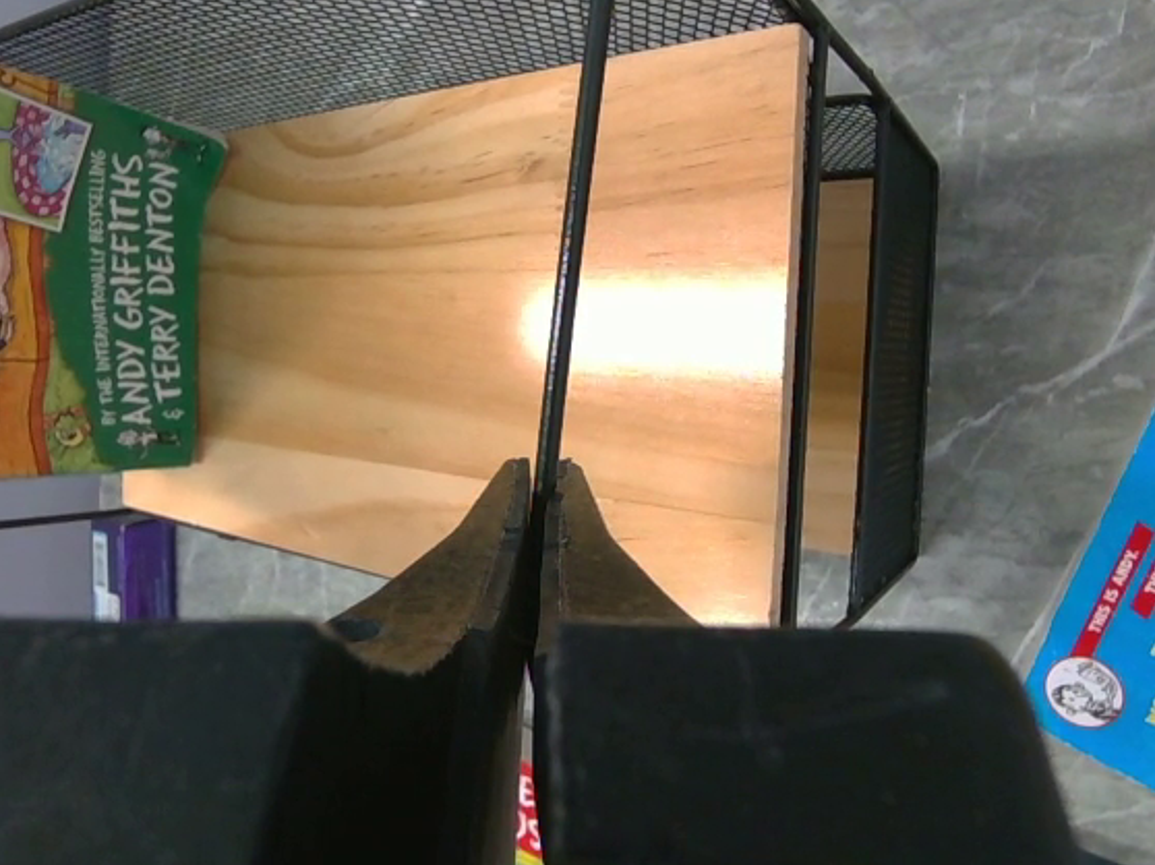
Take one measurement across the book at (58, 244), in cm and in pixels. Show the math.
Physical size ≈ 12.4 cm
Endpoints: (58, 83), (58, 472)
Size in pixels = 472 − 83 = 389 px
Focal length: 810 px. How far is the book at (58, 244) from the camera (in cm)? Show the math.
Depth = focal length × physical size ÷ size in pixels = 810 × 12.4 ÷ 389 = 25.8 cm
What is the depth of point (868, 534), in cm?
26.2
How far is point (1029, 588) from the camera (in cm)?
30.5
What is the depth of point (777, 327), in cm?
18.6
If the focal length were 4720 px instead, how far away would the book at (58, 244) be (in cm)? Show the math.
Depth = focal length × physical size ÷ size in pixels = 4720 × 12.4 ÷ 389 = 150.5 cm
